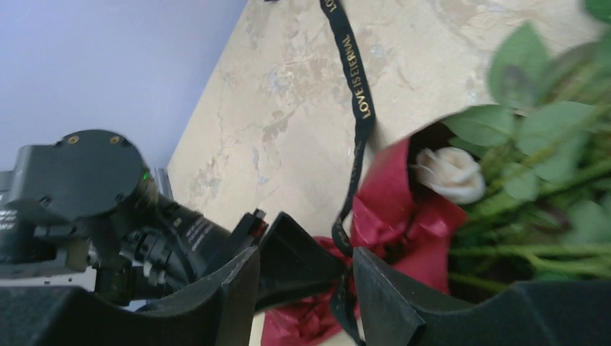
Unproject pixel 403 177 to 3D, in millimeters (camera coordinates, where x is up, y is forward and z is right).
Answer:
(-1, 199, 59)

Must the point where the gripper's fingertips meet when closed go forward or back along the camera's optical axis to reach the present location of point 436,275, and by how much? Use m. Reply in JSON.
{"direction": "forward", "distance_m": 0.039}

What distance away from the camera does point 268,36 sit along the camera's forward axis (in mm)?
517

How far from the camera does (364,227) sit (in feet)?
0.764

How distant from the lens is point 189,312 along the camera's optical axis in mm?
63

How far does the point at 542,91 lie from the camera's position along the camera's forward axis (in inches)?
8.30

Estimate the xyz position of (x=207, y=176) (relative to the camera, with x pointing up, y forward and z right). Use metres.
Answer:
(0.001, 0.590, -0.194)

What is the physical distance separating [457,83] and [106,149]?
10.75 inches

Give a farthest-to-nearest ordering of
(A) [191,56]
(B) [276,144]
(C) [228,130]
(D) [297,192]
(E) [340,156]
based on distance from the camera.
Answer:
(A) [191,56] → (C) [228,130] → (B) [276,144] → (D) [297,192] → (E) [340,156]

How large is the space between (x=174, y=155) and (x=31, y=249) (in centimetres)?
55.3

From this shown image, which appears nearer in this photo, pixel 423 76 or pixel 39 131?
pixel 423 76

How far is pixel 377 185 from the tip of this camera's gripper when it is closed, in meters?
0.091

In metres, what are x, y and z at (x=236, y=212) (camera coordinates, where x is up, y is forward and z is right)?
(-0.056, 0.494, -0.117)

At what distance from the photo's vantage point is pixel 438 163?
0.225 m

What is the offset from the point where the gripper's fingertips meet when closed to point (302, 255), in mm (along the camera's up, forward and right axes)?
(-31, 121, -5)

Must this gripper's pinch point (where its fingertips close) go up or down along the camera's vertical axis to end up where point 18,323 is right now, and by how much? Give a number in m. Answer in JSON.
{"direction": "up", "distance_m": 0.022}

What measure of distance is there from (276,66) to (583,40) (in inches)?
14.56

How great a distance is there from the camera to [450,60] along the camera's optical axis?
27.7cm

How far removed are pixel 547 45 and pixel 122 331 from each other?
0.293 meters

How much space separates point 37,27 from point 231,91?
0.317 m

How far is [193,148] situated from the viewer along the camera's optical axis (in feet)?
2.176

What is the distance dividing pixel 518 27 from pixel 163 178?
753mm

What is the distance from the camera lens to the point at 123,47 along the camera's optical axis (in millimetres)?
570

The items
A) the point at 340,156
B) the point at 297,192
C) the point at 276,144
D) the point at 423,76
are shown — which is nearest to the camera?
the point at 423,76

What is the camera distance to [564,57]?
21.3cm

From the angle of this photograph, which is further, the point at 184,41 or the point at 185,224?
the point at 184,41
